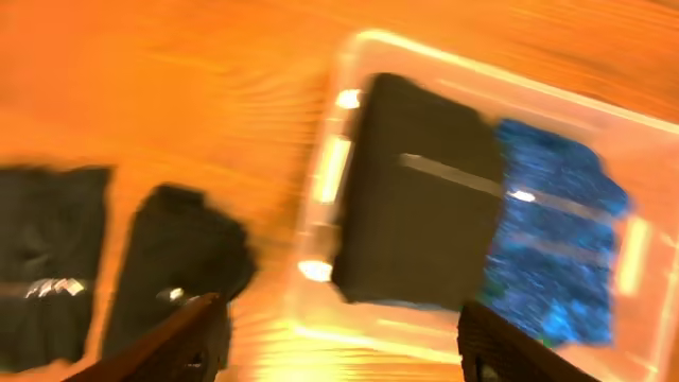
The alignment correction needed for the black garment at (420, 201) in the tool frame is 74 millimeters right and 76 millimeters down.
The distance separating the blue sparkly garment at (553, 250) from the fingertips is 335 millimeters.
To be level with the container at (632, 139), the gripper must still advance 280 millimeters.
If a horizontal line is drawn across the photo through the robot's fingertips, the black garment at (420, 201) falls above it.
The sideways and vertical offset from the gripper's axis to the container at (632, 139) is 310 millimeters right and 37 millimeters down.
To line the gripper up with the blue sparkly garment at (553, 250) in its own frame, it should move 217 millimeters right and 135 millimeters down.
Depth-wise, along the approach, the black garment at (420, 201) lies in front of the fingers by 213 millimeters.
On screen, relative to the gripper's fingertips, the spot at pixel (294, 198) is higher.
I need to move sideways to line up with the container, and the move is 310 millimeters right.
